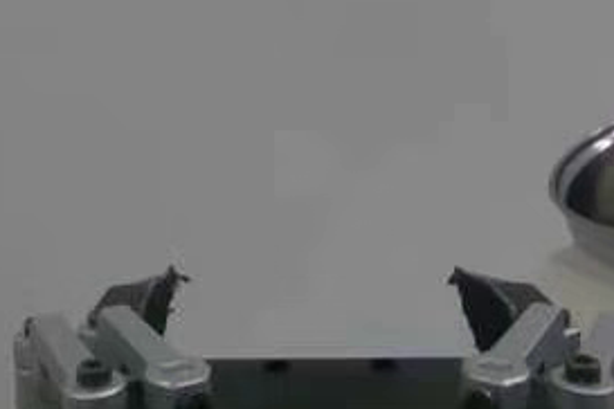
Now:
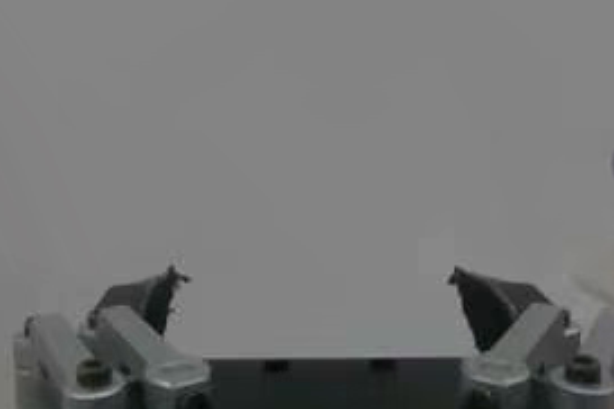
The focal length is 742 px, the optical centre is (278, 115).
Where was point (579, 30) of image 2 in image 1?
[535, 44]
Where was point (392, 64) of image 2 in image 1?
[352, 71]
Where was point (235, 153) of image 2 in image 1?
[195, 155]
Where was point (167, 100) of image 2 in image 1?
[129, 100]
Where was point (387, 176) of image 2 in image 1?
[345, 181]
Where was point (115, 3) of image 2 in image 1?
[79, 3]
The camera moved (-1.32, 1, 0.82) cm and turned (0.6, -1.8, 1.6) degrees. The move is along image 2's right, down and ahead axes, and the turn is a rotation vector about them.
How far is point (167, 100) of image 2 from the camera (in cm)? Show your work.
Same point in image 1: (129, 100)
Lens distortion: small
Corrected for the turn = (129, 100) rotated by (-0.6, 1.8, -1.6) degrees = (153, 112)
Parallax in x = 153 - 167 = -14 px
Pixels from centre = 153 - 278 = -125 px
Depth = (focal length × move right - pixels from centre × move ahead) / parallax = (742 × (-1.32) - (-125) × 0.82) / (-14) = (-979.44 - (-102.5)) / (-14) = -876.94 / (-14) = 62.6 cm
